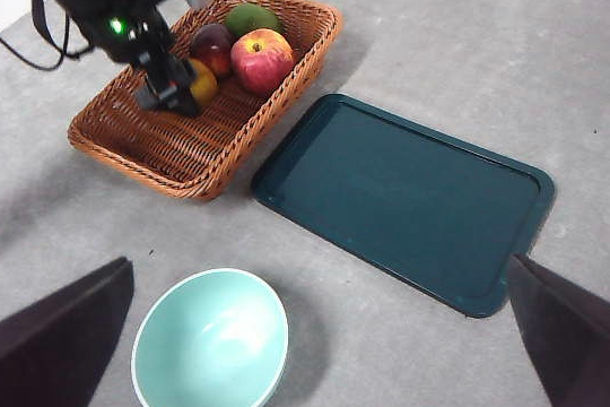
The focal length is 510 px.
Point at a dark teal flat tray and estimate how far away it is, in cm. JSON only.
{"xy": [402, 197], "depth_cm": 49.7}
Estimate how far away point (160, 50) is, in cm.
47.7
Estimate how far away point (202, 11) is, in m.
0.641
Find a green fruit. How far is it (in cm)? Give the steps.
Location: (249, 18)
Edge pixels: (224, 23), (276, 16)
Span in pixels = sqrt((276 - 224)^2 + (23 - 16)^2) = 52 px
Real span ≈ 6.5 cm
Depth = focal length * real span / span in pixels = 510 * 6.5 / 52 = 63.8 cm
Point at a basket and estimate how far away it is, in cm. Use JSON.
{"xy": [164, 145], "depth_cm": 57.7}
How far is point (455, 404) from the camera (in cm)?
38.5
